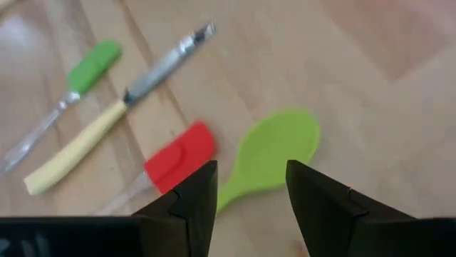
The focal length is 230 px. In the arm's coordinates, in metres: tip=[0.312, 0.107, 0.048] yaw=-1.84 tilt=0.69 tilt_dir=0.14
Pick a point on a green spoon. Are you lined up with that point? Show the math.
Green spoon: at (274, 149)
Where the gripper would land if lowered vertically: (265, 173)
Error right in the image ≈ 0.007 m
Error up in the image ≈ 0.015 m
Image right, in the arm's axes = (cos(yaw), sin(yaw)) = (cos(-1.84), sin(-1.84)) = (-0.266, -0.964)
Image up, in the arm's axes = (-sin(yaw), cos(yaw)) = (0.964, -0.266)
Move = error right × image right + error up × image up = 0.007 × (-0.266, -0.964) + 0.015 × (0.964, -0.266) = (0.013, -0.011) m
Target = tip + move = (0.312, 0.107) + (0.013, -0.011) = (0.325, 0.096) m
Distance to move = √(0.013² + (-0.011)²) = 0.017 m
Lined up (within 0.02 m)? 0.017 < 0.02, so yes
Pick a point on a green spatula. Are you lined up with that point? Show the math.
Green spatula: at (90, 66)
Where the gripper would land if lowered vertically: (265, 173)
Error right in the image ≈ -0.176 m
Error up in the image ≈ 0.112 m
Image right, in the arm's axes = (cos(yaw), sin(yaw)) = (cos(-1.84), sin(-1.84)) = (-0.266, -0.964)
Image up, in the arm's axes = (-sin(yaw), cos(yaw)) = (0.964, -0.266)
Move = error right × image right + error up × image up = -0.176 × (-0.266, -0.964) + 0.112 × (0.964, -0.266) = (0.155, 0.140) m
Target = tip + move = (0.312, 0.107) + (0.155, 0.140) = (0.467, 0.247) m
Distance to move = √(0.155² + 0.140²) = 0.209 m
Lined up (within 0.02 m)? 0.209 ≥ 0.02, so no
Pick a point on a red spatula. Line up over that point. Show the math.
Red spatula: at (181, 157)
Where the gripper would land if lowered vertically: (265, 173)
Error right in the image ≈ -0.063 m
Error up in the image ≈ 0.014 m
Image right, in the arm's axes = (cos(yaw), sin(yaw)) = (cos(-1.84), sin(-1.84)) = (-0.266, -0.964)
Image up, in the arm's axes = (-sin(yaw), cos(yaw)) = (0.964, -0.266)
Move = error right × image right + error up × image up = -0.063 × (-0.266, -0.964) + 0.014 × (0.964, -0.266) = (0.030, 0.057) m
Target = tip + move = (0.312, 0.107) + (0.030, 0.057) = (0.342, 0.164) m
Distance to move = √(0.030² + 0.057²) = 0.064 m
Lined up already (within 0.02 m)? 0.064 ≥ 0.02, so no
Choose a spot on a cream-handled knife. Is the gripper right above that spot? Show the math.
Cream-handled knife: at (78, 145)
Where the gripper would land if lowered vertically: (265, 173)
Error right in the image ≈ -0.164 m
Error up in the image ≈ 0.027 m
Image right, in the arm's axes = (cos(yaw), sin(yaw)) = (cos(-1.84), sin(-1.84)) = (-0.266, -0.964)
Image up, in the arm's axes = (-sin(yaw), cos(yaw)) = (0.964, -0.266)
Move = error right × image right + error up × image up = -0.164 × (-0.266, -0.964) + 0.027 × (0.964, -0.266) = (0.070, 0.151) m
Target = tip + move = (0.312, 0.107) + (0.070, 0.151) = (0.382, 0.258) m
Distance to move = √(0.070² + 0.151²) = 0.166 m
Lined up (within 0.02 m)? 0.166 ≥ 0.02, so no
